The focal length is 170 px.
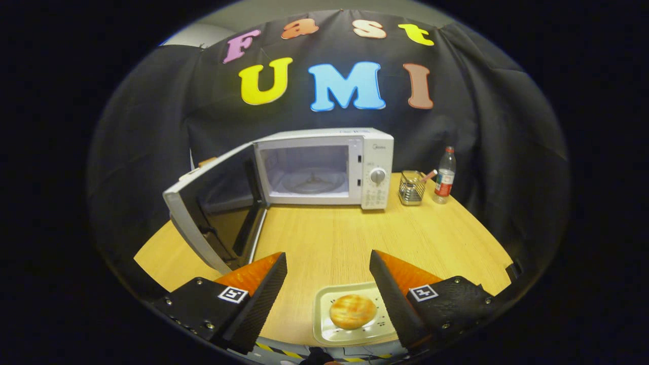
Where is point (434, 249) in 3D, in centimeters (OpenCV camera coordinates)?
(24.9, 16.2, 30.9)

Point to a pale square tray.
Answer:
(324, 309)

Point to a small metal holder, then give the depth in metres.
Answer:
(411, 187), 0.468 metres

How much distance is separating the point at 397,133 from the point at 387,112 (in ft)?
0.393

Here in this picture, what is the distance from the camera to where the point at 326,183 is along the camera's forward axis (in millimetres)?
570

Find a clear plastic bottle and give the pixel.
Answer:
[445, 175]

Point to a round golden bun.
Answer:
(353, 311)

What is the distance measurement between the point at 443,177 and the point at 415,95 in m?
0.476

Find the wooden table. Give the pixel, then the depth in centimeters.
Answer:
[324,238], 38.2 centimeters

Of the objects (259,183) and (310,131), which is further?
(310,131)

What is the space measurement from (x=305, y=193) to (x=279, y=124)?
0.459 meters

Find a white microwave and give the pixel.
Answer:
(372,152)

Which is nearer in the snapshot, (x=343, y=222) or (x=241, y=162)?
(x=241, y=162)

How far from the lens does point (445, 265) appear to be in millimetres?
257

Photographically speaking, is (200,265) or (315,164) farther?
(315,164)

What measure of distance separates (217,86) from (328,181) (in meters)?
0.910

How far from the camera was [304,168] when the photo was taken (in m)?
0.654

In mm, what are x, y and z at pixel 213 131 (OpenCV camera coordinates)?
(-658, -375, 722)

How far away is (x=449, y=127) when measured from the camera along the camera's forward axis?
590 millimetres

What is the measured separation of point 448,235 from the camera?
0.339 m

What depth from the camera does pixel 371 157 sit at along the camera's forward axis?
1.267 feet

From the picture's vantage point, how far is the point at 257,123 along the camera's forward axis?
0.720m

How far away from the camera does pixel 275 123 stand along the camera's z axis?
0.720 meters
